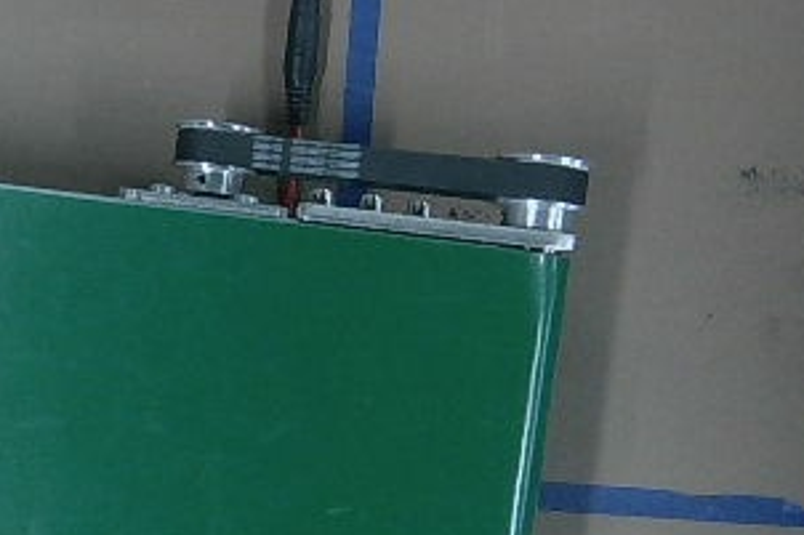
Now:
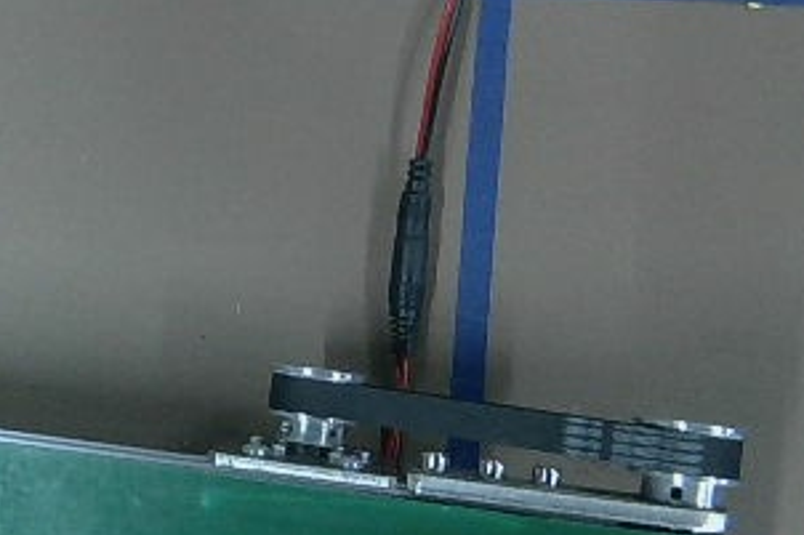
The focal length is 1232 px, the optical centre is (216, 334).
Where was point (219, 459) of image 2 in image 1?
[128, 193]
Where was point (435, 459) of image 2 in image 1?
[322, 193]
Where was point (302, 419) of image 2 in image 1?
[205, 167]
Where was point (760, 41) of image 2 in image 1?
out of view
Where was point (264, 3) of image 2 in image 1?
out of view
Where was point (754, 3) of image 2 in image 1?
out of view
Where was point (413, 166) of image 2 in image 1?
out of view
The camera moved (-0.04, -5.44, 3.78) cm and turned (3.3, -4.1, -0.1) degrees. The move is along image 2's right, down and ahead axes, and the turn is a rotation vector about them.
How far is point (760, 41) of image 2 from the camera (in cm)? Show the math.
Same point in image 1: out of view, so can't triangulate
Depth ≈ 37.3 cm
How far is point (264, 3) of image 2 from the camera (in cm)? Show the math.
Same point in image 1: out of view, so can't triangulate
Depth ≈ 38.7 cm
